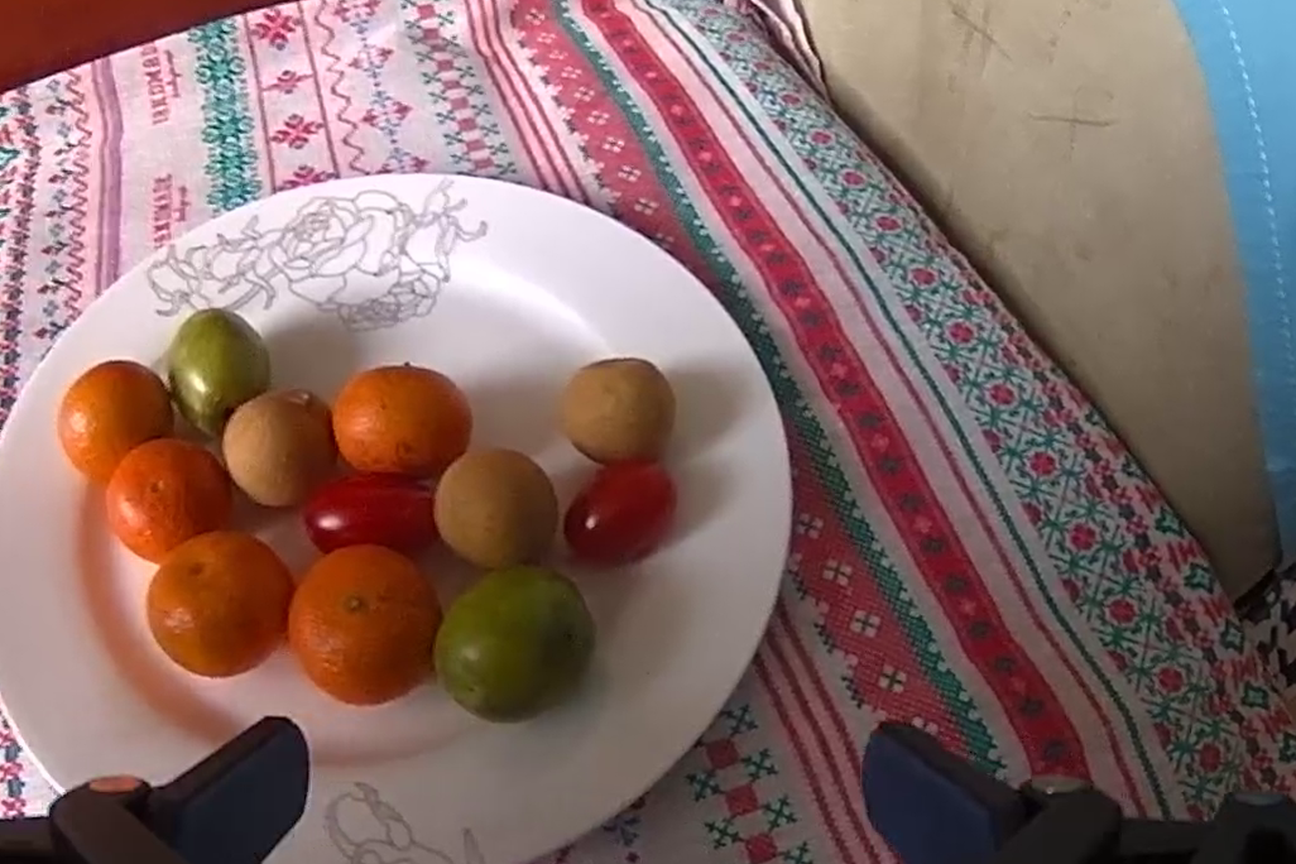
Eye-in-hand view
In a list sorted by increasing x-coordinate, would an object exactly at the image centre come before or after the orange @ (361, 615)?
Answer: After.
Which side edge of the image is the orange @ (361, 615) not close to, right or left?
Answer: Right.
